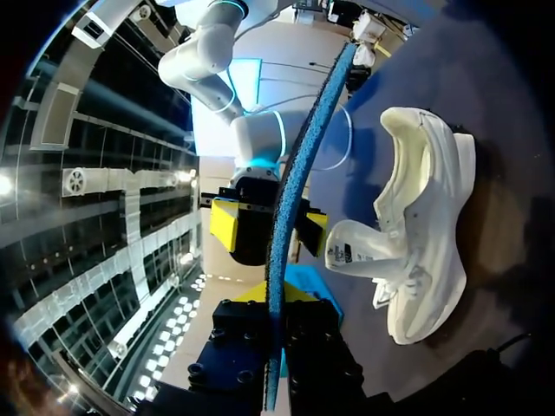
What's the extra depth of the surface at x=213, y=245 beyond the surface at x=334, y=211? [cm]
196.3 cm.
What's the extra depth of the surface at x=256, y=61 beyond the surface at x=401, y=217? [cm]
96.7 cm.
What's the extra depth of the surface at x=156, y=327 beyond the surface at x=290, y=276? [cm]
319.6 cm.
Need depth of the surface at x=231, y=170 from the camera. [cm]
220.5 cm.
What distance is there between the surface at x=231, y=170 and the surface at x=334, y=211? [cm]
184.5 cm.
